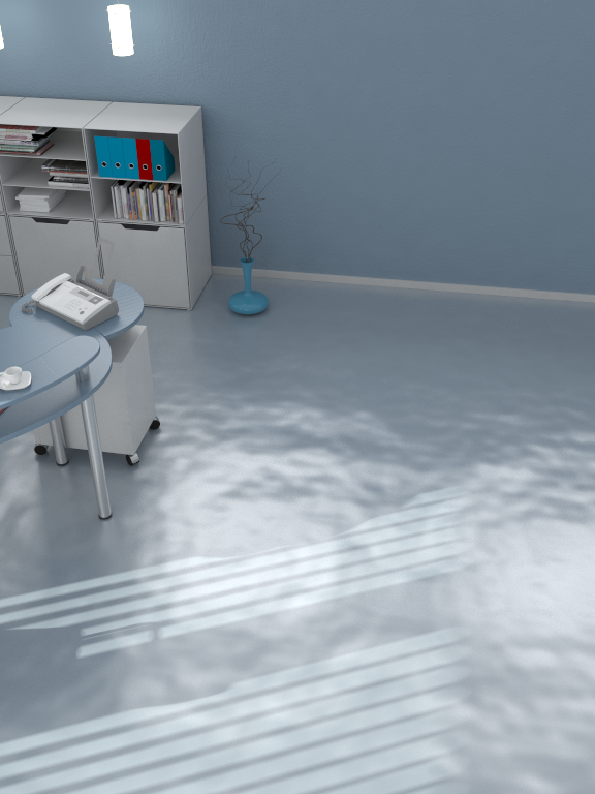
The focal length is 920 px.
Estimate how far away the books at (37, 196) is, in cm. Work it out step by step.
Endpoints: (16, 195), (63, 197)
Real span ≈ 29.3 cm
Span in pixels = sqrt((63 - 16)^2 + (197 - 195)^2) = 47 px
Depth = focal length * real span / span in pixels = 920 * 29.3 / 47 = 573.5 cm
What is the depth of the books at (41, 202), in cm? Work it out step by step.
Endpoints: (17, 197), (60, 199)
Real span ≈ 27.6 cm
Span in pixels = sqrt((60 - 17)^2 + (199 - 197)^2) = 43 px
Depth = focal length * real span / span in pixels = 920 * 27.6 / 43 = 590.5 cm
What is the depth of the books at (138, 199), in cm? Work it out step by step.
Endpoints: (137, 182), (141, 220)
Real span ≈ 23.0 cm
Span in pixels = sqrt((141 - 137)^2 + (220 - 182)^2) = 38 px
Depth = focal length * real span / span in pixels = 920 * 23.0 / 38 = 556.8 cm
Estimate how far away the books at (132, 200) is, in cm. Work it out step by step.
Endpoints: (131, 181), (133, 219)
Real span ≈ 23.7 cm
Span in pixels = sqrt((133 - 131)^2 + (219 - 181)^2) = 38 px
Depth = focal length * real span / span in pixels = 920 * 23.7 / 38 = 573.8 cm
